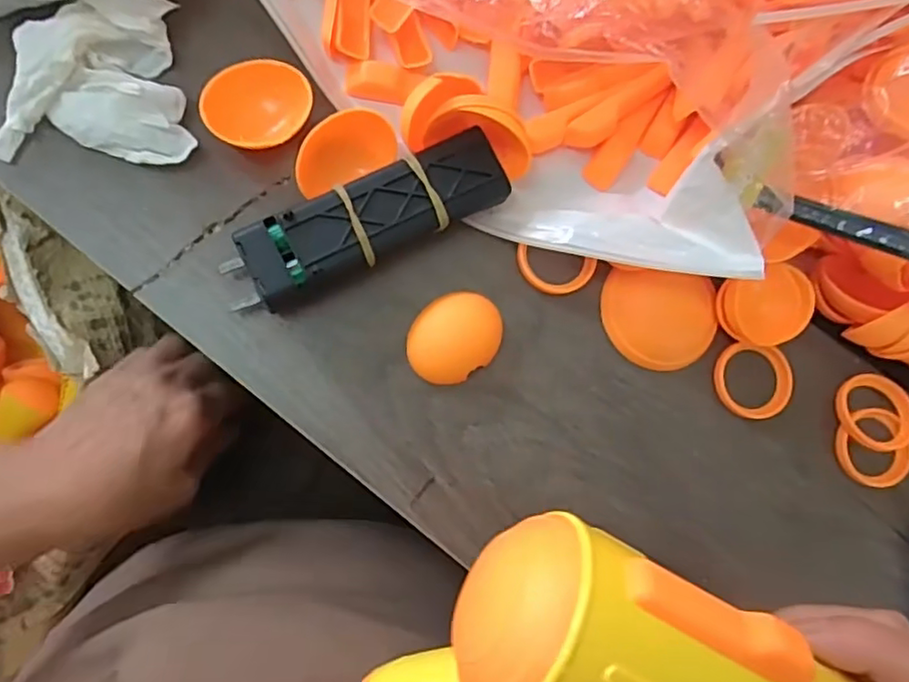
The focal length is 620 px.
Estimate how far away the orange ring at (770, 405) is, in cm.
27.8
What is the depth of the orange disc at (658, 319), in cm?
27.4
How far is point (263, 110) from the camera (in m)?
0.247
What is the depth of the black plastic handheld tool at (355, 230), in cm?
25.3
